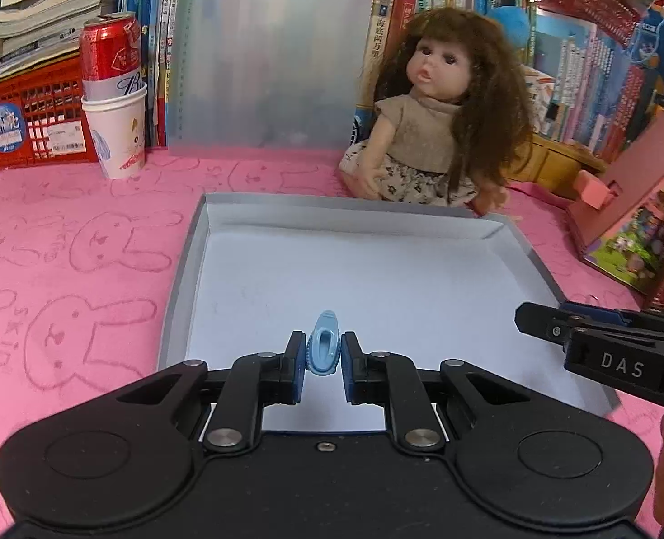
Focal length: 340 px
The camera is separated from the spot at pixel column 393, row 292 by 26 centimeters.
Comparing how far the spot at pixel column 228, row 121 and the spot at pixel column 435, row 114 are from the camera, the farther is the spot at pixel column 228, row 121.
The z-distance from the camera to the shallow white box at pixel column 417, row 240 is 31 centimeters.
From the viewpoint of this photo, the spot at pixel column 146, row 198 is 30 centimeters away.
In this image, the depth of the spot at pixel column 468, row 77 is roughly 27 centimeters.
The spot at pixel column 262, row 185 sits 35 centimeters from the camera.
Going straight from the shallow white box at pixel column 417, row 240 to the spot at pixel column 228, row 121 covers 26 centimeters.
